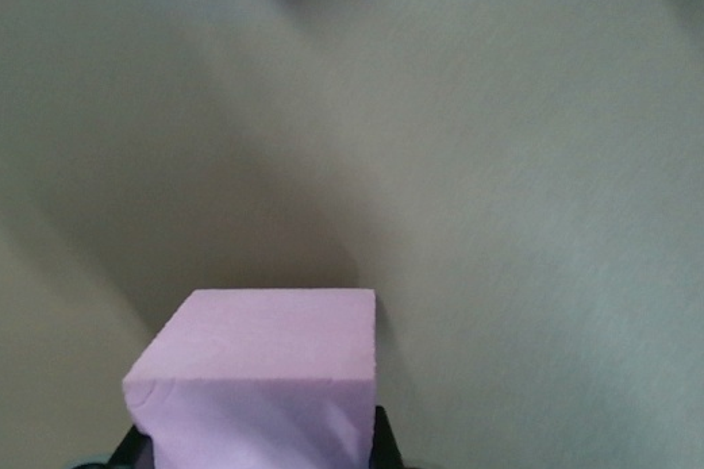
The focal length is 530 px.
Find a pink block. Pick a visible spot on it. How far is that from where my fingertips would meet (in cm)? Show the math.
Where the fingertips would meet: at (265, 447), depth ≈ 16.4 cm
Pink block: at (250, 392), depth ≈ 12.2 cm
Forward = object depth - fingertip depth = 12.2 - 16.4 = -4.2 cm
Right of the fingertips ≈ -0.1 cm
Down from the fingertips ≈ -2.9 cm
Distance = sqrt(forward^2 + right^2 + down^2) = sqrt((-4.2)^2 + (-0.1)^2 + (-2.9)^2) = 5.1 cm
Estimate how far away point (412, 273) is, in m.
0.180
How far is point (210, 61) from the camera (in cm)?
17.4
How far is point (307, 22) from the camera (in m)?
0.165
